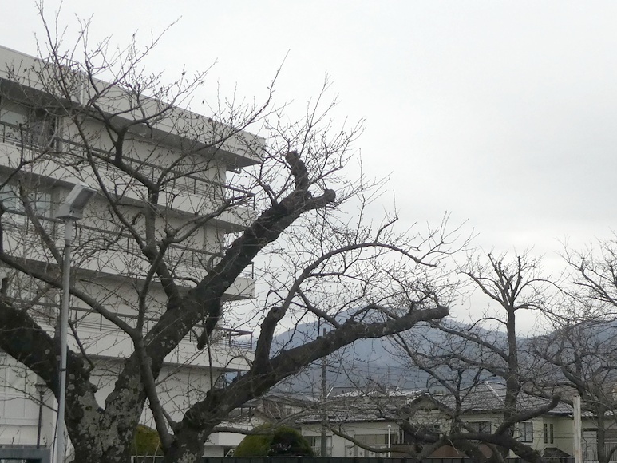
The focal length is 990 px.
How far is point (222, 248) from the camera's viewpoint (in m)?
15.0

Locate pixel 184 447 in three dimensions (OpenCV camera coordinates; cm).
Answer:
(-162, 282, 1295)

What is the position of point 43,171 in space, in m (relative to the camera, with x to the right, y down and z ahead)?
(-3.66, -0.83, 13.72)

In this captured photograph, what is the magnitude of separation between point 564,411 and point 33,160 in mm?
34170

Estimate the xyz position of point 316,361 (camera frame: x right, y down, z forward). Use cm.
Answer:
(12, 189, 1444)

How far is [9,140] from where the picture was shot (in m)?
24.9

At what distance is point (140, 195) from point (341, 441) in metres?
36.3

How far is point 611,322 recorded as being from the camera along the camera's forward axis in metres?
22.3

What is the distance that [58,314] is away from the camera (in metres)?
14.7

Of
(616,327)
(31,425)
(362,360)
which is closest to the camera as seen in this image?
(362,360)

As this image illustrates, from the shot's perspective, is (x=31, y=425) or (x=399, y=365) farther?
(x=31, y=425)

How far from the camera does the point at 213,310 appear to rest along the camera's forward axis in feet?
44.0

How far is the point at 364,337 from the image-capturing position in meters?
14.2

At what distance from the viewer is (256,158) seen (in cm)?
1368

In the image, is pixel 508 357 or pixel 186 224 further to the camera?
pixel 508 357

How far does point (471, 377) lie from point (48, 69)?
12.0 m

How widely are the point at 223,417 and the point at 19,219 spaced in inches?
606

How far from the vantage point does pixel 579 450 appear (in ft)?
41.3

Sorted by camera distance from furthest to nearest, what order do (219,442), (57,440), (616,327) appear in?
(219,442), (616,327), (57,440)

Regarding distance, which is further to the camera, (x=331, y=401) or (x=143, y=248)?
(x=331, y=401)

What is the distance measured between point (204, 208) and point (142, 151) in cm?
1246

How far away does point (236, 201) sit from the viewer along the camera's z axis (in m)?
12.9

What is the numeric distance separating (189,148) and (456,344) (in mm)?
9592
